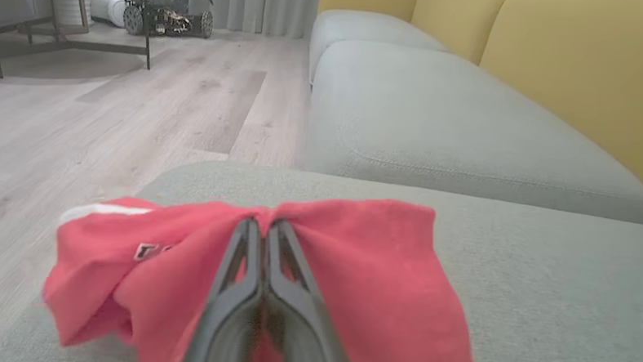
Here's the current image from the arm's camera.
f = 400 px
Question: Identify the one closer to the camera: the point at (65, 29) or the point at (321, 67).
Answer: the point at (321, 67)

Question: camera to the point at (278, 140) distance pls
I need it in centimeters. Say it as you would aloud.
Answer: one hundred fifty-two centimetres

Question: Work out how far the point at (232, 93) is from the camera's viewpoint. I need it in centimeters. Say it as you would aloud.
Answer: one hundred ninety-five centimetres

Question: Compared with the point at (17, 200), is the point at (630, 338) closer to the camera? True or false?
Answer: true

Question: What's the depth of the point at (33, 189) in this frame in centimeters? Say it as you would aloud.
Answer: ninety-six centimetres

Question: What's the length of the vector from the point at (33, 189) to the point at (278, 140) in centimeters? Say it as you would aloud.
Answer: eighty-four centimetres

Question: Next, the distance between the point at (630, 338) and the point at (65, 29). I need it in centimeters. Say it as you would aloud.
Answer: three hundred thirty-one centimetres

